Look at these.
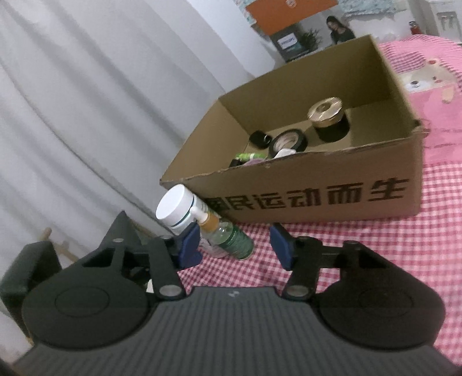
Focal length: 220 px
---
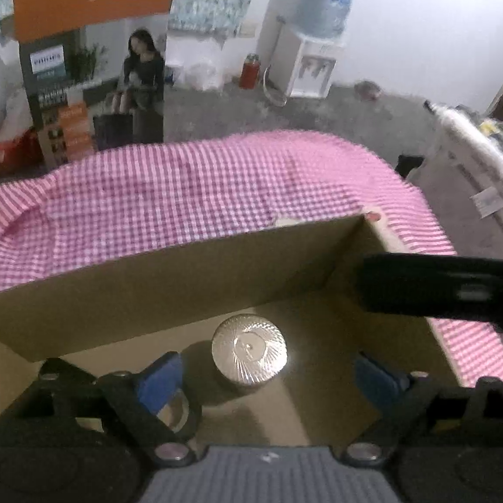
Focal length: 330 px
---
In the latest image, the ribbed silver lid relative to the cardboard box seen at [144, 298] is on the right.
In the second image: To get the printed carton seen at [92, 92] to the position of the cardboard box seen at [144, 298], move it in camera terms 450 millimetres right, 591 millimetres down and 545 millimetres back.
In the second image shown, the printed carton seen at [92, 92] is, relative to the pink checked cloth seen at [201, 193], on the left.
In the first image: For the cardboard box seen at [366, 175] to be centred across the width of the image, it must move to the left.
